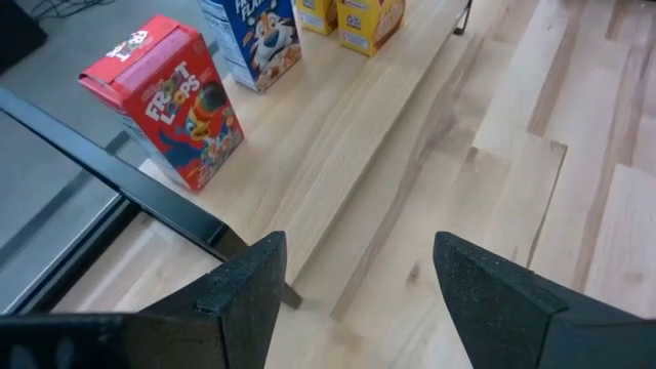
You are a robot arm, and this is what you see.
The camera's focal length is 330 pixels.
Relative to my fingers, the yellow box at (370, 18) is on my right.
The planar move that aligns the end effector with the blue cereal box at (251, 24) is 8.2 centimeters to the left and 9.2 centimeters up.
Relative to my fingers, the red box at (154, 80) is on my left.
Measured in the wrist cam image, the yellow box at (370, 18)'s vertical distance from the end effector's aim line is 10.1 centimeters up.
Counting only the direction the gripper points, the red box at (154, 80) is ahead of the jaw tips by 12.3 centimeters.
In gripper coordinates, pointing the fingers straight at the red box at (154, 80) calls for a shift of 12.3 centimeters to the left and 4.8 centimeters up.
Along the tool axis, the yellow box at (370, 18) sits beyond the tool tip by 26.7 centimeters.
